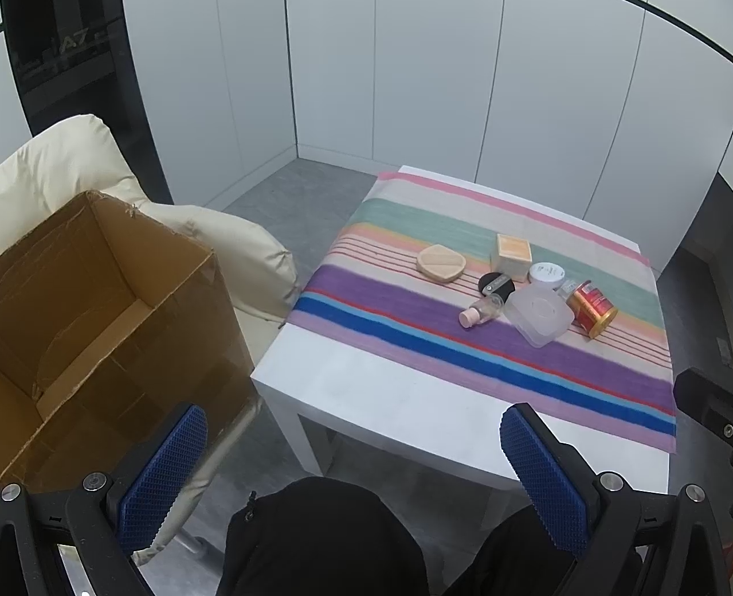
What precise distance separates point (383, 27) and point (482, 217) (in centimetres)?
98.6

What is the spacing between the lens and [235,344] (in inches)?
13.02

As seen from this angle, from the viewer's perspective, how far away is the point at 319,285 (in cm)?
47.1

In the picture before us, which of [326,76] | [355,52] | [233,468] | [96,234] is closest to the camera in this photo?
[96,234]

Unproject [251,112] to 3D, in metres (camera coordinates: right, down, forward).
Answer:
(-0.474, -0.783, 1.280)

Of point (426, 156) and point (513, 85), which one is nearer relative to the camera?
point (513, 85)

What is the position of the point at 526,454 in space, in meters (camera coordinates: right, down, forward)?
(0.046, 0.044, 0.086)

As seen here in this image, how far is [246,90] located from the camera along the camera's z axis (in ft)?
3.897

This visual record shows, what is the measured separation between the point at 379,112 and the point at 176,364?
1365 millimetres

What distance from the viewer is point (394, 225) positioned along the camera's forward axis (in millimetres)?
567

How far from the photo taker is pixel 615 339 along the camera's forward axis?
421 mm

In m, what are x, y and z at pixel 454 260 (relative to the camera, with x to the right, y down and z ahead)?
(0.125, -0.054, 0.491)

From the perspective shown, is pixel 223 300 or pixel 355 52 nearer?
pixel 223 300

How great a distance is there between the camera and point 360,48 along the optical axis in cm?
114.2

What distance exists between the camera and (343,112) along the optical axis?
1403mm

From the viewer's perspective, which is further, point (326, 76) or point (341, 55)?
point (326, 76)

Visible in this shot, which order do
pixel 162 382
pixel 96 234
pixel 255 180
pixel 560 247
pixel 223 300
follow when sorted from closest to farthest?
1. pixel 162 382
2. pixel 223 300
3. pixel 96 234
4. pixel 560 247
5. pixel 255 180

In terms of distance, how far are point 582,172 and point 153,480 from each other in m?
1.408

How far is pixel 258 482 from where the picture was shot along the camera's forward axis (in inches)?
27.61

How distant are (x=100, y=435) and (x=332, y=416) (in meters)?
0.232

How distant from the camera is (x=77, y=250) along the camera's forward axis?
0.367 metres

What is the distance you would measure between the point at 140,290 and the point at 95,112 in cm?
72.4

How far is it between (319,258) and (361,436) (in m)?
0.892
